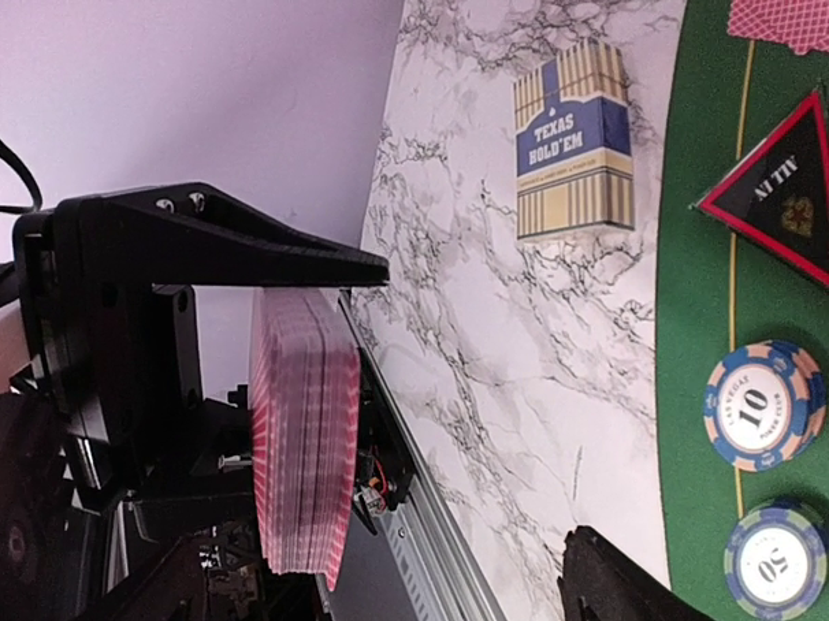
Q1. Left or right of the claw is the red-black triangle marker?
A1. right

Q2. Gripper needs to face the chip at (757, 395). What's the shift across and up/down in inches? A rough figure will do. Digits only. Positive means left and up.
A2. -5, 1

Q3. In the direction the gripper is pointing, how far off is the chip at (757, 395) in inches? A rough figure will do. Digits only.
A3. 1

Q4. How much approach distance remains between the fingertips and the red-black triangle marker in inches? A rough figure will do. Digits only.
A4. 2

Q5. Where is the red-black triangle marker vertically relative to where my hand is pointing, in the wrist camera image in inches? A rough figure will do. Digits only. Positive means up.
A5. 3

